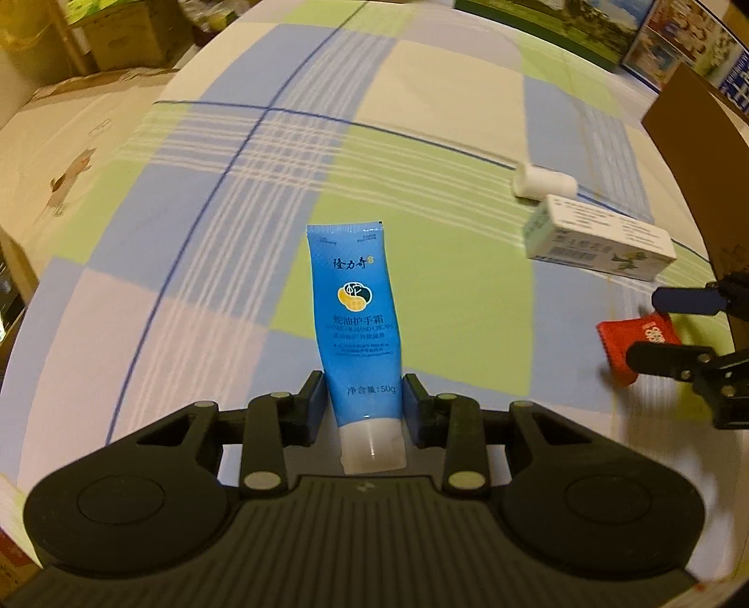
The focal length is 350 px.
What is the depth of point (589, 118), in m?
0.29
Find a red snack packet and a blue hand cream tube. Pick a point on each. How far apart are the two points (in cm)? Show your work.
Red snack packet: at (654, 328), depth: about 17.1 cm
Blue hand cream tube: at (355, 309), depth: about 15.8 cm
Offset in the image plane: about 19.5 cm
Depth offset = 17.1 - 15.8 = 1.3 cm
Total distance = sqrt(offset in the image plane^2 + depth offset^2) = sqrt(19.5^2 + 1.3^2) = 19.5 cm
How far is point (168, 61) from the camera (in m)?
0.72
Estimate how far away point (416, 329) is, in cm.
18.5
